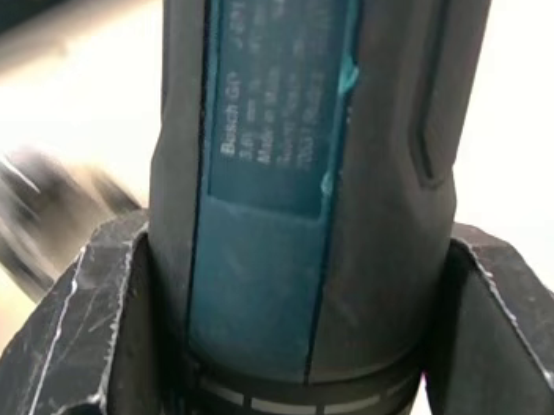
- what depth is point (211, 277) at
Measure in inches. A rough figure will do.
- 3 in
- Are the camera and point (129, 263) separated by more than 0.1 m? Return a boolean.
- false
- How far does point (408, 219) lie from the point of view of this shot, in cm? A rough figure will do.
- 7 cm
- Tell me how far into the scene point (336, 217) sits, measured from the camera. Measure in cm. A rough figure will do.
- 6 cm
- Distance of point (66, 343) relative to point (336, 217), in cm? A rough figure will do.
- 3 cm
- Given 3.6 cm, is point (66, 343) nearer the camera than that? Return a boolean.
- false
